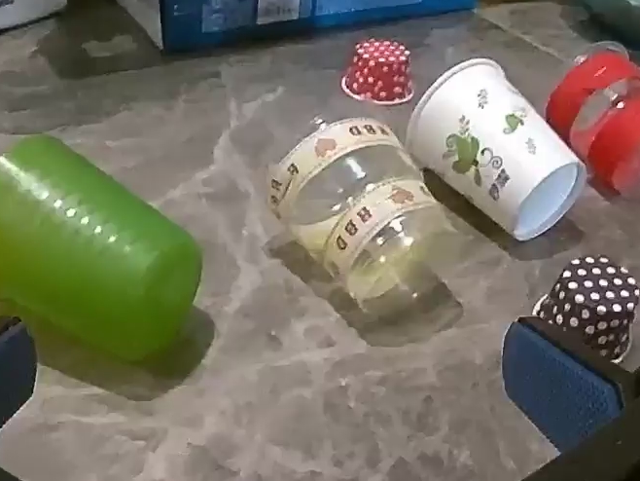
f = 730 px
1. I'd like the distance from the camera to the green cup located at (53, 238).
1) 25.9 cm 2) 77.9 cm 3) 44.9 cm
1) 25.9 cm
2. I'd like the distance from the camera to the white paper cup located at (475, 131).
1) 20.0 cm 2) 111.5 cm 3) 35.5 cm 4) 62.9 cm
3) 35.5 cm
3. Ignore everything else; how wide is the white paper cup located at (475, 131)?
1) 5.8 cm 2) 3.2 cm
1) 5.8 cm
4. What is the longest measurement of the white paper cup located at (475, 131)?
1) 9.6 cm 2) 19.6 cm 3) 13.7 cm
1) 9.6 cm
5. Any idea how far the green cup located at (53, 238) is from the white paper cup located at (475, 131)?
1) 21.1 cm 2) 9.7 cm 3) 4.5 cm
1) 21.1 cm
